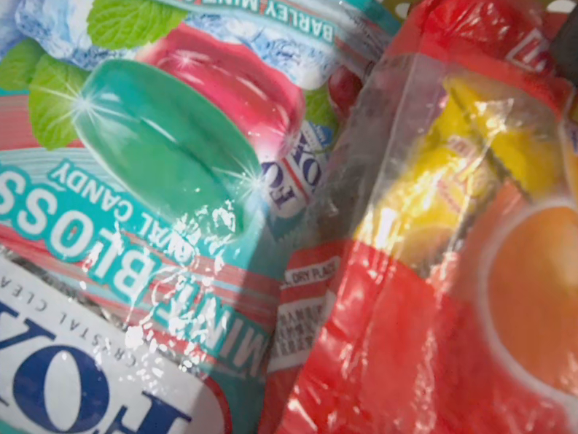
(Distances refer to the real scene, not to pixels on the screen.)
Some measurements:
The point at [317, 116] lies at a distance from the point at [425, 280] of about 55 mm.
Straight-line distance, the point at [408, 161] to the point at [6, 13]: 112 mm.
From the viewpoint of this photo, the point at [528, 291] is 121 mm away.
In the real scene, the point at [490, 99] and the point at [450, 25] are separated by 26 mm, point to point.
